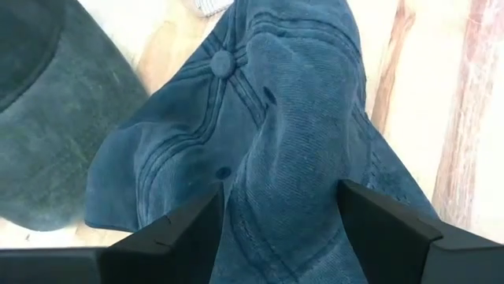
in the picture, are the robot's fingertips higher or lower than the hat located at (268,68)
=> Lower.
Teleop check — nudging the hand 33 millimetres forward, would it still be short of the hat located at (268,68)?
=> No.
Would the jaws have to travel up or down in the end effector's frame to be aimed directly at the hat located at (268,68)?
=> Up.
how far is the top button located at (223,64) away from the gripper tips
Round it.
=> Approximately 0.09 metres.
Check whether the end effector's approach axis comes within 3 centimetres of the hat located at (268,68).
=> No.
